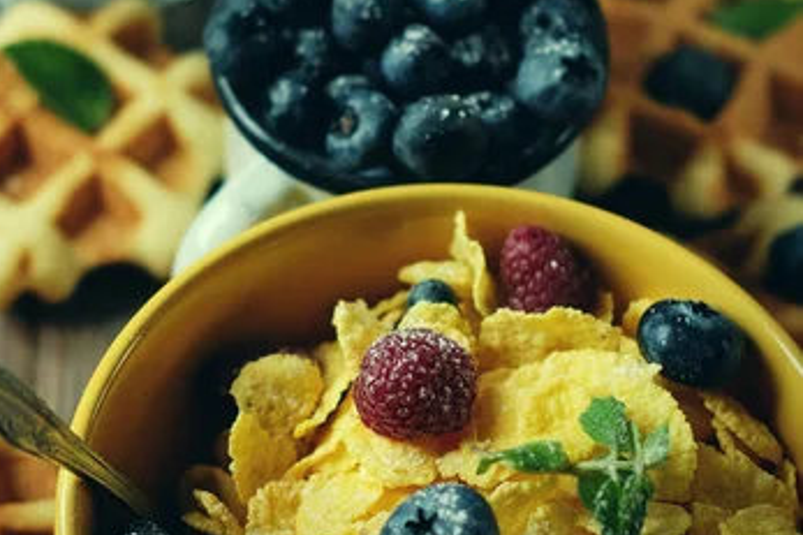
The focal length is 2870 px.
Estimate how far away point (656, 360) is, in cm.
47.6
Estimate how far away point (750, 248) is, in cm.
56.0
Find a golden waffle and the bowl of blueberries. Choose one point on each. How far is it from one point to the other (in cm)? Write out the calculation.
Golden waffle: pixel (42, 158), depth ~ 58.5 cm
Bowl of blueberries: pixel (403, 42), depth ~ 50.8 cm
Difference in the image plane ~ 7.5 cm
Depth difference = 58.5 - 50.8 = 7.7 cm
Distance = sqrt(difference in the image plane**2 + depth difference**2) = sqrt(7.5**2 + 7.7**2) = 10.7 cm
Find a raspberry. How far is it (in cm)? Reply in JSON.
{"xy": [415, 385], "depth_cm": 46.0}
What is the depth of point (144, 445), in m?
0.489
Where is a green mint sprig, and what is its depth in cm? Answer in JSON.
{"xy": [602, 473], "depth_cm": 45.5}
